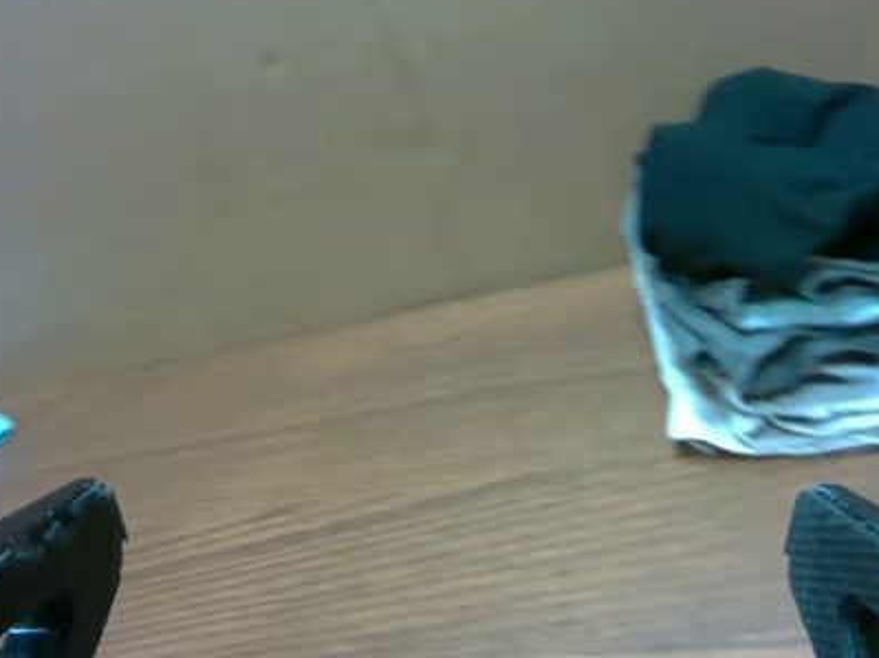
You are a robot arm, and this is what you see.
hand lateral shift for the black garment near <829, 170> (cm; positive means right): 18.5
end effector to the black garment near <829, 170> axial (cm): 27.0
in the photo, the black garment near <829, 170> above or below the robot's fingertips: above
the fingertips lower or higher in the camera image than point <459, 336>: lower
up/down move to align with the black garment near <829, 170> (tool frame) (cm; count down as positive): 3.6
